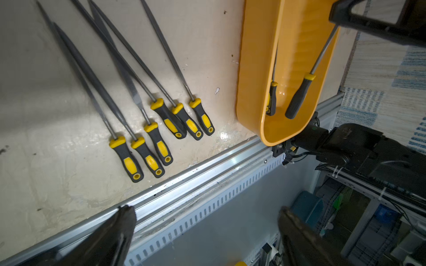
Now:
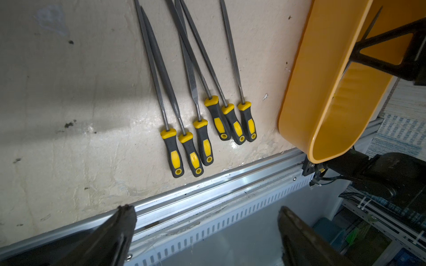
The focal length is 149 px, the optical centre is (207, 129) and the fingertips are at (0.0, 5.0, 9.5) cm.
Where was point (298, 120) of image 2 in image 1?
[249, 108]
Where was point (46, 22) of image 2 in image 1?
out of view
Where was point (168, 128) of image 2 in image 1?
[115, 137]
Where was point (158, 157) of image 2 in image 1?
[113, 166]
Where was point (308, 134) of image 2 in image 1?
[257, 121]
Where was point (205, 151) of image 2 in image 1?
[161, 152]
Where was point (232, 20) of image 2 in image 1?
[162, 22]
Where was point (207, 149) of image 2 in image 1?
[163, 150]
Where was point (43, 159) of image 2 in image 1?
out of view
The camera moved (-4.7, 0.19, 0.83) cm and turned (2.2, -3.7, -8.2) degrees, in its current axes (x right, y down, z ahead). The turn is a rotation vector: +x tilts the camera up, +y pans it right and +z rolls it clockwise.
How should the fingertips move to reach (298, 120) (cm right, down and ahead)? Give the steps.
Match in image 1: (249, 108)
Lens distortion: small
With the camera's turn undone = (249, 108) rotated by (-2.2, 3.7, 8.2) degrees = (262, 120)
Shift in x = 262 − 298 = -36 px
Pixels from centre = 262 − 207 = 55 px
Depth = (focal length × move right − pixels from centre × move ahead) ÷ shift = (149 × (-4.7) − 55 × 0.83) ÷ (-36) = (-700.3 − 45.65) ÷ (-36) = -745.95 ÷ (-36) = 20.7 cm
Right of the camera ≈ 12.8 cm
Down from the camera ≈ -1.2 cm
From the fingertips = (right, down, depth) − fingertips = (12.8, -1.2, 20.7) − (0.0, 5.0, 9.5) = (12.8, -6.2, 11.2) cm
Between the fingers? no
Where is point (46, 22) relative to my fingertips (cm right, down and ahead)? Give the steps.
Match in image 1: out of view, so can't triangulate
Estimated depth ≈ 9.9 cm
Right of the camera ≈ -10.7 cm
Down from the camera ≈ -6.7 cm
From the fingertips = (right, down, depth) − fingertips = (-10.7, -6.7, 9.9) − (0.0, 5.0, 9.5) = (-10.7, -11.7, 0.4) cm
Between the fingers? no
